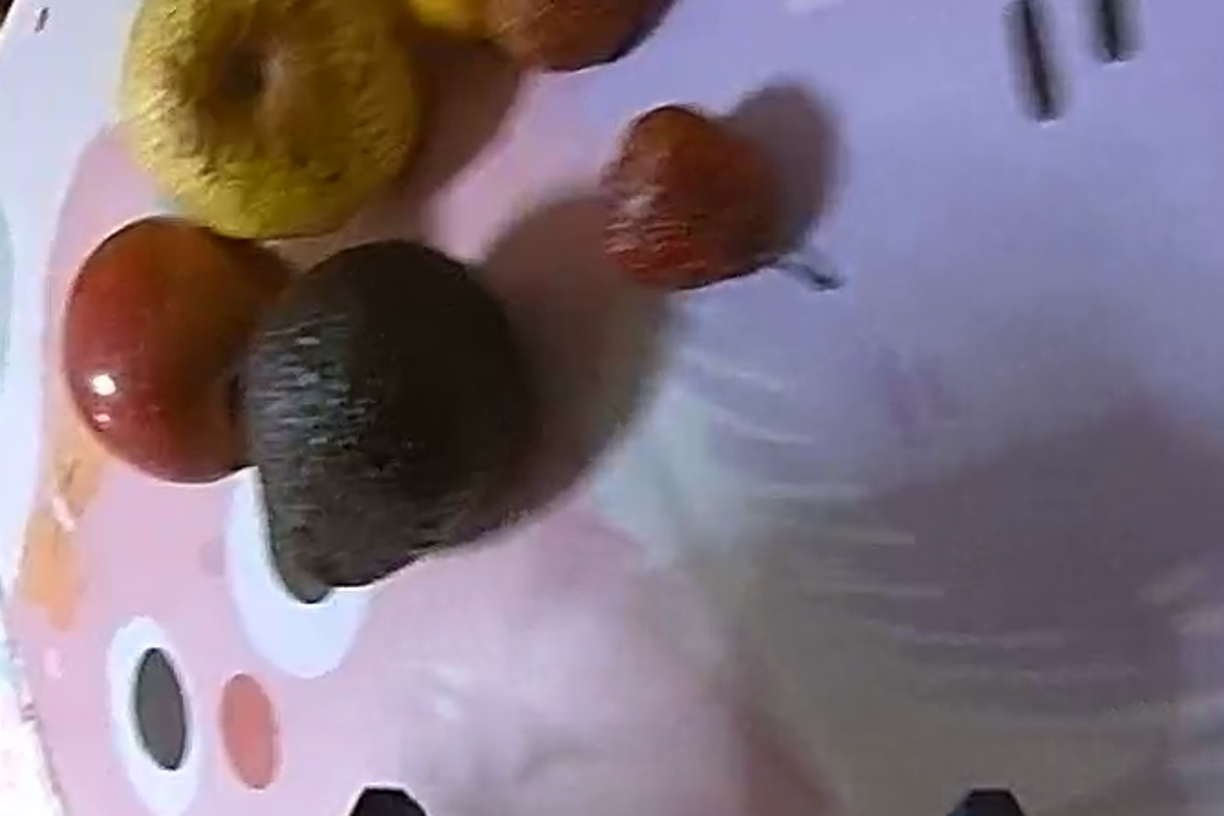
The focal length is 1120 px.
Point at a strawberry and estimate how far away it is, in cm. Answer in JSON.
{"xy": [685, 194], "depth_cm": 18.1}
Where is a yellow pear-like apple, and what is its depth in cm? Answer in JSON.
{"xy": [275, 96], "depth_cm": 21.0}
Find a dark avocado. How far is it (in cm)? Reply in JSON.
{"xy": [388, 412], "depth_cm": 19.9}
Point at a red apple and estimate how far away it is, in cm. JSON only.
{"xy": [160, 348], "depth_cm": 23.2}
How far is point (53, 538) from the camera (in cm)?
39.3
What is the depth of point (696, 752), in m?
0.21
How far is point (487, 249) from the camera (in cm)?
24.2
